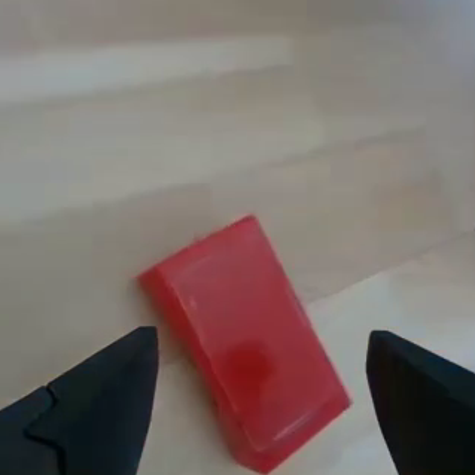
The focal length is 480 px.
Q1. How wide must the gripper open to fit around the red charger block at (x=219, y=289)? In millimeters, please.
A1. 34 millimeters

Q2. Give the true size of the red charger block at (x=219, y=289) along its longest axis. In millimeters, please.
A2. 61 millimeters

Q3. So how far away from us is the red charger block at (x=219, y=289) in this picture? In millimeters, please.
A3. 127 millimeters

